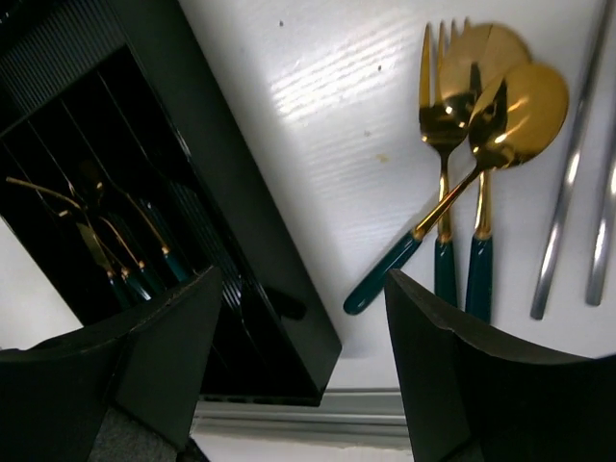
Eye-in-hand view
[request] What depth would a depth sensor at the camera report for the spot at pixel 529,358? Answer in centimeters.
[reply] 6.2
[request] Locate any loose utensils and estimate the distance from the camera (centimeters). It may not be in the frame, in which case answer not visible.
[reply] 445,126, 18.4 centimetres
